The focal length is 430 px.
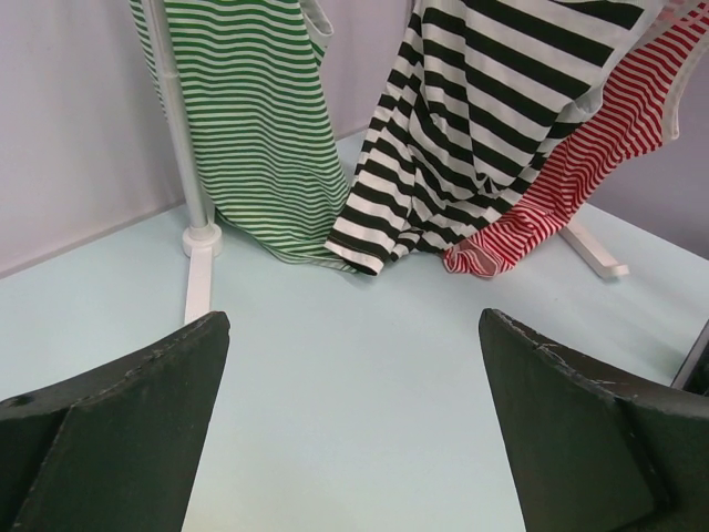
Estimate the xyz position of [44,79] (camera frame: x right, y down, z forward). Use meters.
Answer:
(-0.384, -0.233, 0.526)

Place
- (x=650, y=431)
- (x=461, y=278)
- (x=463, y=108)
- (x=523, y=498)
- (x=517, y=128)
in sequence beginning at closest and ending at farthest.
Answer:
1. (x=650, y=431)
2. (x=523, y=498)
3. (x=517, y=128)
4. (x=463, y=108)
5. (x=461, y=278)

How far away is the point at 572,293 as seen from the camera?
23.96 inches

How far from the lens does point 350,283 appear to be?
60.6 centimetres

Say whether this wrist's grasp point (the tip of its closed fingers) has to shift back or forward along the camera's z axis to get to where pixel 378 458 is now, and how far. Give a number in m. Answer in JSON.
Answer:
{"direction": "forward", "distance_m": 0.283}

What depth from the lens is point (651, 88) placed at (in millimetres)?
510

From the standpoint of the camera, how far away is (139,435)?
8.9cm

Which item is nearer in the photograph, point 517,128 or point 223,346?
point 223,346

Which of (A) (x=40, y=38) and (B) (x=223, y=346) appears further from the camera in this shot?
(A) (x=40, y=38)

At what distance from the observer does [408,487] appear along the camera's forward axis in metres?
0.414

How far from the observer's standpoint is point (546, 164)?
25.09 inches

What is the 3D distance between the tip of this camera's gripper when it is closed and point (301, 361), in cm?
37.8

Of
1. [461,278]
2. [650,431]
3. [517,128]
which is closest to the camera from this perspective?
[650,431]

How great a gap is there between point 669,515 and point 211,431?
1.470 ft

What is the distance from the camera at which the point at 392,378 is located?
49.9cm

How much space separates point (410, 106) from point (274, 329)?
1.112 feet

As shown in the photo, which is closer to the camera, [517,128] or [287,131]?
[517,128]

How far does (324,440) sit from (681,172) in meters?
0.717

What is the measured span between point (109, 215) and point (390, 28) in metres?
0.661

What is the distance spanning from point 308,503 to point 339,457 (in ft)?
0.170

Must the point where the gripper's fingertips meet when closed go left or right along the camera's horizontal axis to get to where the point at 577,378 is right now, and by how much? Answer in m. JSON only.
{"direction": "right", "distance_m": 0.046}

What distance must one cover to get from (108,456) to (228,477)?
0.383 m

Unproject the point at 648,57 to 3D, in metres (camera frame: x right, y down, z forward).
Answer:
(0.342, -0.250, 0.505)

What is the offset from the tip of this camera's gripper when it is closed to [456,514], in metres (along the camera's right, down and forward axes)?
(0.093, 0.210, 0.249)

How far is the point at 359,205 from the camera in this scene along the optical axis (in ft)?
2.008

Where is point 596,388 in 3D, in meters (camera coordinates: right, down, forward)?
(0.045, 0.023, 0.081)

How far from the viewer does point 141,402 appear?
3.52 inches
